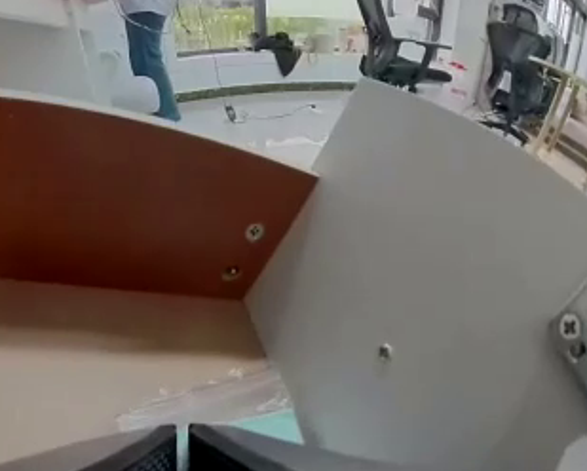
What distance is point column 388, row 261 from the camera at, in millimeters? 134
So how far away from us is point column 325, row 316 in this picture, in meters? 0.151
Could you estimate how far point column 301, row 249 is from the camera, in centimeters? 16.9
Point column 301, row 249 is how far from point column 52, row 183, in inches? 5.3
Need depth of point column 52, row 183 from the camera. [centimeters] 9.5
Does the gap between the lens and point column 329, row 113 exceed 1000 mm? yes
